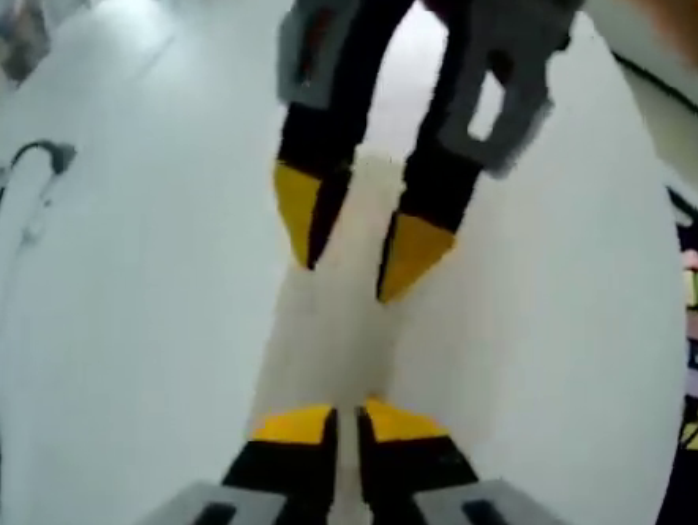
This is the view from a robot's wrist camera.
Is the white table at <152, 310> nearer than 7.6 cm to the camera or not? no
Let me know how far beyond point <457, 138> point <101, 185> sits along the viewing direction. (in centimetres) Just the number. 14.0
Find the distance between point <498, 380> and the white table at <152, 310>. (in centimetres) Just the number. 21.1
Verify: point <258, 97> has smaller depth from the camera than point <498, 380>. no
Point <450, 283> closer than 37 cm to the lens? yes
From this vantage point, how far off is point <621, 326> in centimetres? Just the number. 15.9
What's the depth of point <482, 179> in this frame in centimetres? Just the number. 20.3
